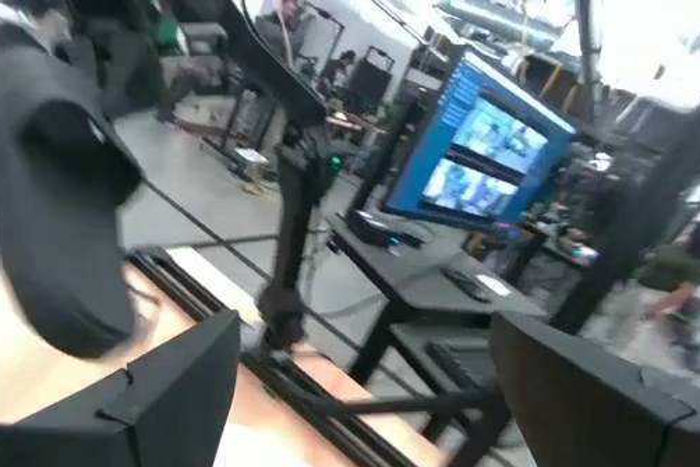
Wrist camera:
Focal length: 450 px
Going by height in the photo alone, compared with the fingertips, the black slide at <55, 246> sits higher.
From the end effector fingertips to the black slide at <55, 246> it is 20.9 cm.
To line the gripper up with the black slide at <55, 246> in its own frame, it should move 16.0 cm to the left and 2.3 cm down.
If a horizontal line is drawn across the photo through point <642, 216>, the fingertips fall below it.
